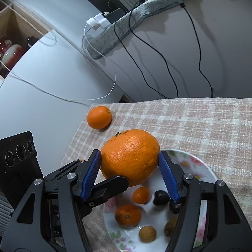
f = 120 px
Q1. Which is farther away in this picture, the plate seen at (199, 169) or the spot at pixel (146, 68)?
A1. spot at pixel (146, 68)

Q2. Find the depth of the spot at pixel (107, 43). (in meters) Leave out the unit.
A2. 0.352

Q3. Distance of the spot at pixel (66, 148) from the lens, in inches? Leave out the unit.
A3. 17.9

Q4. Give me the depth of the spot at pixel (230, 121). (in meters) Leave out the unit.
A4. 0.135

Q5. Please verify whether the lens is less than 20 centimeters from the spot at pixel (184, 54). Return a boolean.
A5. False

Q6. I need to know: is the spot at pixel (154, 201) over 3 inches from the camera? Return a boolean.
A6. True

